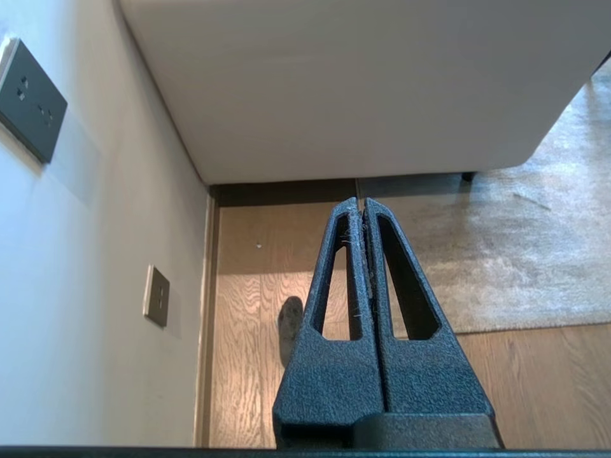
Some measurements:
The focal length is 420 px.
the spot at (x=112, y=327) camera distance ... 55.7 cm
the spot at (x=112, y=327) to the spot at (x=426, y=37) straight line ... 64.9 cm
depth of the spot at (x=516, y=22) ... 66.2 cm
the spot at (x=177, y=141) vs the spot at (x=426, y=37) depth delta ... 19.4 cm
